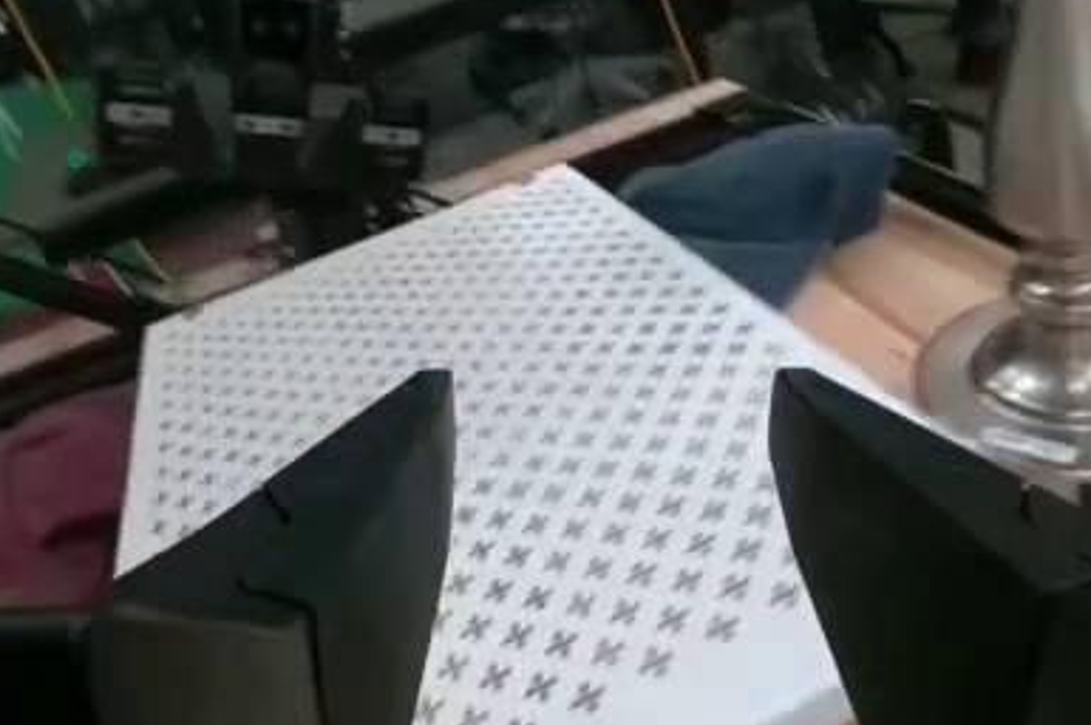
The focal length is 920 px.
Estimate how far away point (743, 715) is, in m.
0.176
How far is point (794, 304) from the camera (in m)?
0.551
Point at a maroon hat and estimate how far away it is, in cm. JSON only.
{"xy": [21, 497], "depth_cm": 46.2}
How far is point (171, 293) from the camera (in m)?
0.842
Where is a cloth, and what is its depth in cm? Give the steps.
Position in the image: (777, 199)
Edges: (749, 140), (798, 291)
Size in the image = sqrt((798 - 749)^2 + (291 - 140)^2) = 159 px
Real size: about 10.1 cm
Distance from the camera = focal length * real size / size in the image = 920 * 10.1 / 159 = 58.4 cm
